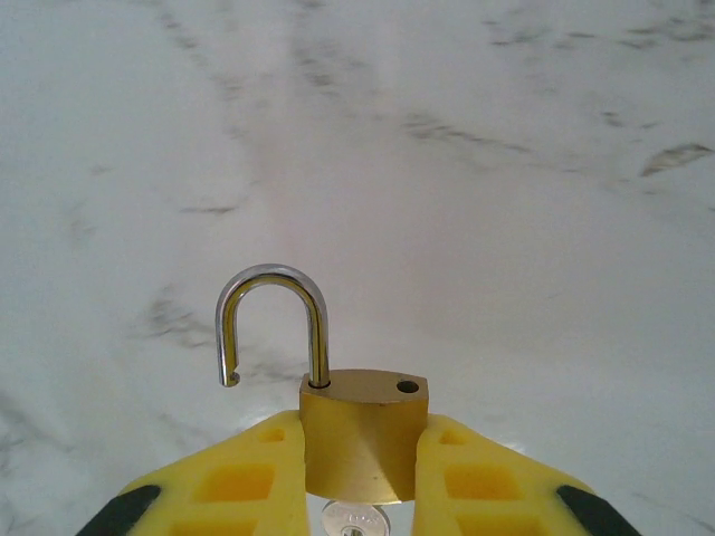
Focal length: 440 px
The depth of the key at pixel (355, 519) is 9 cm.
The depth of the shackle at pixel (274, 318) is 13 cm.
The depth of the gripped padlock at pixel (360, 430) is 8 cm.
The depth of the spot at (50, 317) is 15 cm.
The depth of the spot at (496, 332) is 12 cm.
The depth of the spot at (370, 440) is 8 cm.
